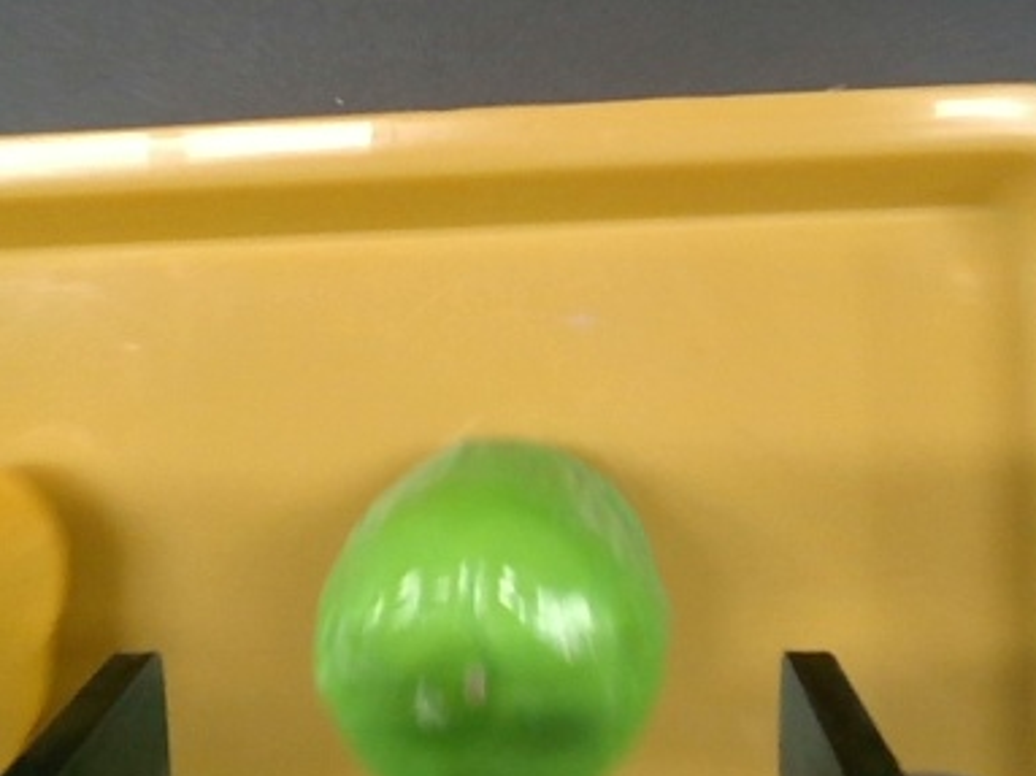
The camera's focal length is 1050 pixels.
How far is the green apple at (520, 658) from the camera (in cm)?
20.8
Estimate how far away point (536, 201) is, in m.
0.244
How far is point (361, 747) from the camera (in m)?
0.201
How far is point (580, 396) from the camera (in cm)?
25.8
